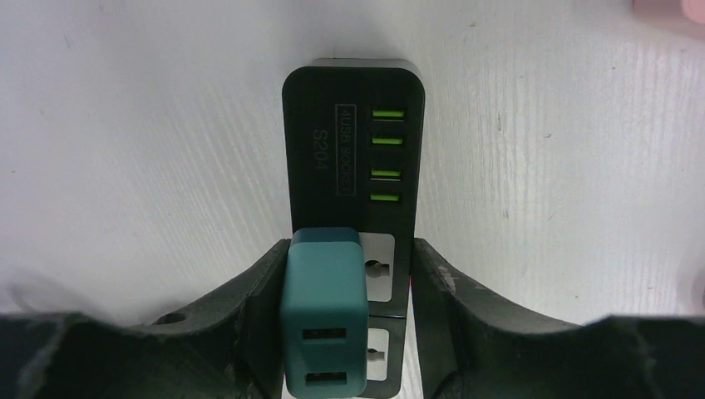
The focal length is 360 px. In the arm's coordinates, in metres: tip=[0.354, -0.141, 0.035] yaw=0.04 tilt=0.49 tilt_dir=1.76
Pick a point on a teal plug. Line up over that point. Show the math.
Teal plug: at (324, 313)
Going straight down, the gripper lands at: (353, 245)
Error right in the image: about -0.005 m
Error up in the image: about 0.004 m
Image right, in the arm's axes = (cos(yaw), sin(yaw)) = (cos(0.04), sin(0.04)) = (0.999, 0.040)
Image up, in the arm's axes = (-sin(yaw), cos(yaw)) = (-0.040, 0.999)
Move = error right * image right + error up * image up = -0.005 * (0.999, 0.040) + 0.004 * (-0.040, 0.999) = (-0.005, 0.004) m
Goal = tip + move = (0.354, -0.141) + (-0.005, 0.004) = (0.349, -0.137) m
Distance to move = sqrt((-0.005)^2 + 0.004^2) = 0.006 m
Already lined up (within 0.02 m)? 0.006 < 0.02, so yes
